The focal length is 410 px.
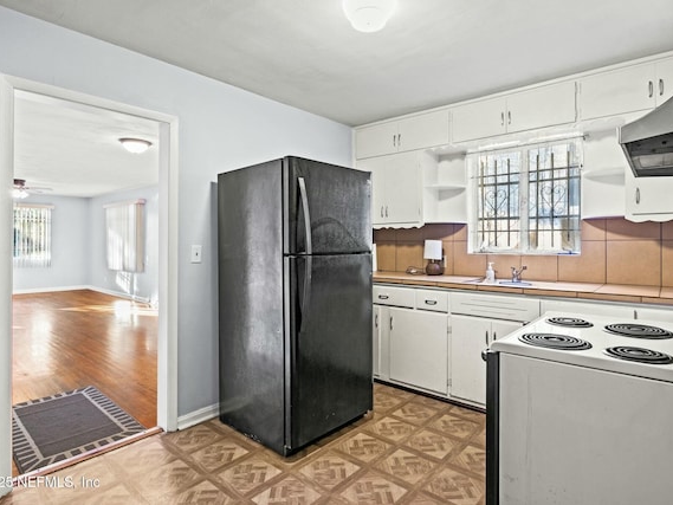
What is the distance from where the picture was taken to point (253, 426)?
2539 mm

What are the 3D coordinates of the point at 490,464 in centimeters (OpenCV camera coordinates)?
(55, 76, 145)

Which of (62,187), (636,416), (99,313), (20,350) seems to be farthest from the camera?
(62,187)

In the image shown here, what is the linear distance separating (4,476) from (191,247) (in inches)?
59.2

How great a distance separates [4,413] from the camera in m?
2.04

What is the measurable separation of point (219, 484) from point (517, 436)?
151cm

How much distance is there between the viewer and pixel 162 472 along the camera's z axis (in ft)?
7.24

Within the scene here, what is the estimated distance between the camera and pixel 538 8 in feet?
6.58

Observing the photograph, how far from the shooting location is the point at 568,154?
311 cm

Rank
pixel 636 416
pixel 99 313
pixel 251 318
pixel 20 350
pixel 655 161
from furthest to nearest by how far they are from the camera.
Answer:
pixel 99 313, pixel 20 350, pixel 251 318, pixel 655 161, pixel 636 416

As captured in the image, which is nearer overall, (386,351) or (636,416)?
(636,416)

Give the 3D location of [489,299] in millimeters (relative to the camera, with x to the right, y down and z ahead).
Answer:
(1083, 336, 2847)

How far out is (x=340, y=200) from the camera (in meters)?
2.60

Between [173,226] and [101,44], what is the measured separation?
3.65ft

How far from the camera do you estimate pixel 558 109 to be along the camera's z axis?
284 centimetres

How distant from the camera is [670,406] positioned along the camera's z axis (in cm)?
112

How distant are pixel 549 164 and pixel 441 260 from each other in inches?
47.2

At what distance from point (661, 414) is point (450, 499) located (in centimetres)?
114

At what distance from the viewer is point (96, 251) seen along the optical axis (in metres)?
10.2

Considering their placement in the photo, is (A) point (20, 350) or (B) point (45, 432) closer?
(B) point (45, 432)

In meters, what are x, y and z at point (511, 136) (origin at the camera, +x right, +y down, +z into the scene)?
(1.34, -0.89, 3.07)

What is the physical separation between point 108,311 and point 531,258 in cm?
687

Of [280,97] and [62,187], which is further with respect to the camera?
[62,187]
